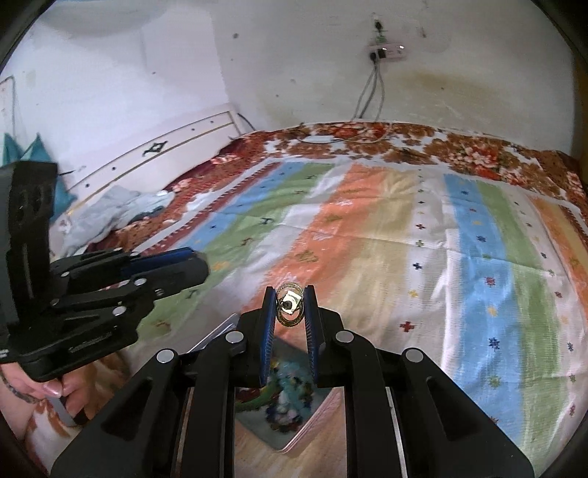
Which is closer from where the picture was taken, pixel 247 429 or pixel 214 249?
pixel 247 429

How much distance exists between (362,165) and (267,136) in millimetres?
654

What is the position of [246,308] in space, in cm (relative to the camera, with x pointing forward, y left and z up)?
(32.5, 7.0, -10.2)

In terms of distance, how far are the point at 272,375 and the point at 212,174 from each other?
2.824 ft

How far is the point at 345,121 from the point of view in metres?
1.03

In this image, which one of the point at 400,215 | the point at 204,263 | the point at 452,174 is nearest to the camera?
the point at 204,263

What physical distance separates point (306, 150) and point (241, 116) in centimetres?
65.7

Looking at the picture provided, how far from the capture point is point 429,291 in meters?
0.29

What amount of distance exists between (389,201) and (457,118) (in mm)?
741

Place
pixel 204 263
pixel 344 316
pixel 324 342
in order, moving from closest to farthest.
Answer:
pixel 324 342, pixel 204 263, pixel 344 316

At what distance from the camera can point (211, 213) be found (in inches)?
24.46

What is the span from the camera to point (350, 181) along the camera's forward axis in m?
0.63

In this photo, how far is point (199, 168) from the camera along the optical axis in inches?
38.70

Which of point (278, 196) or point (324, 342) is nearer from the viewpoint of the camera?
point (324, 342)

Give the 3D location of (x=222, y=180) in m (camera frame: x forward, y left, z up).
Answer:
(0.826, 0.272, 0.235)

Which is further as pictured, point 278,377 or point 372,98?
point 372,98

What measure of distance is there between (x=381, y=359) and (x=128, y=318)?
0.11m

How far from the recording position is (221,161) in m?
1.01

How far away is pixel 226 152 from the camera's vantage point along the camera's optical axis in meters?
1.11

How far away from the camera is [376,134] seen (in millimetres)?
912

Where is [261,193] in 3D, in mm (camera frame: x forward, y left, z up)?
(660, 93, 140)

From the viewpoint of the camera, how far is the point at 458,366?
18.6cm

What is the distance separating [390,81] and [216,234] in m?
1.01
